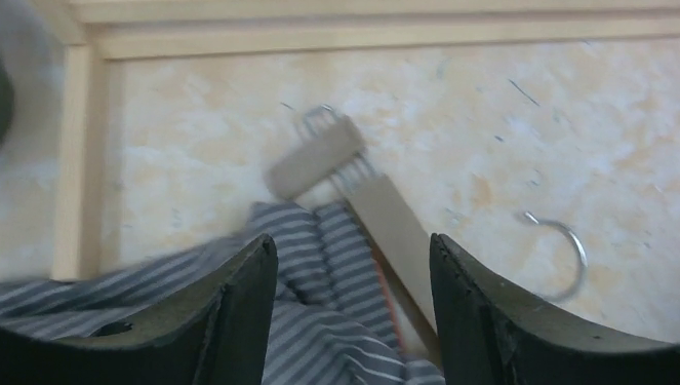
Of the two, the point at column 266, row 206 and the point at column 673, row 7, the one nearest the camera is the point at column 266, row 206.
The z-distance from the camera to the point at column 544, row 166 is 270 millimeters.
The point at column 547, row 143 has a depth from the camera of 275 millimeters.
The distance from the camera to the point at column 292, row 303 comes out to 212 millimeters.
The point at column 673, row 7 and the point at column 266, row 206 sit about 291 millimeters from each other.
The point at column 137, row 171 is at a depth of 250 millimeters.
